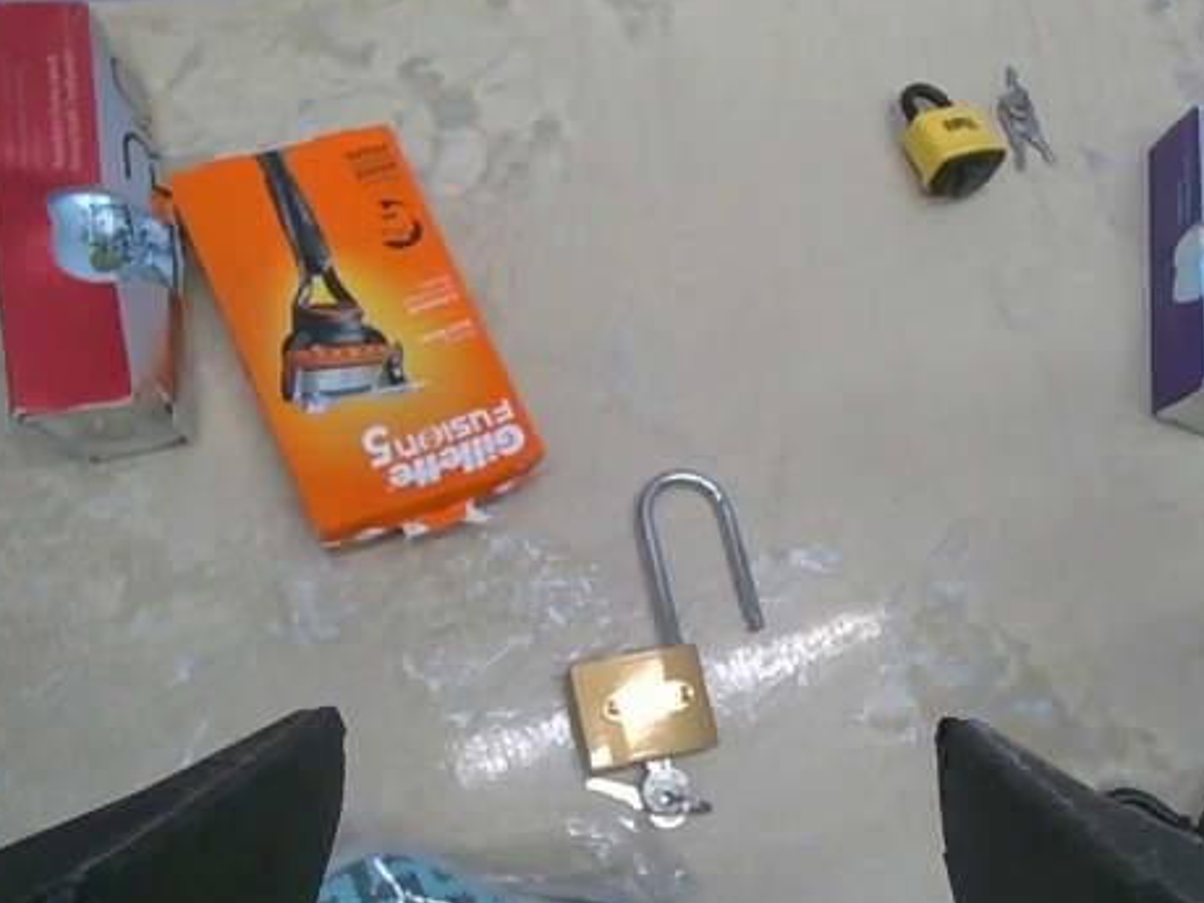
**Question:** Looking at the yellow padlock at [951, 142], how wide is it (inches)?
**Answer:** 2.5 inches

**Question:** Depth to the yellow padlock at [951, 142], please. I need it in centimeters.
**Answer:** 54.0 centimeters

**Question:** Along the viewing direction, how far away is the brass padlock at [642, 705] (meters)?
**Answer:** 0.426 meters

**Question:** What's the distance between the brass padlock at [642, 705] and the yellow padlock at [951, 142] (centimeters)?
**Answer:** 34.4 centimeters

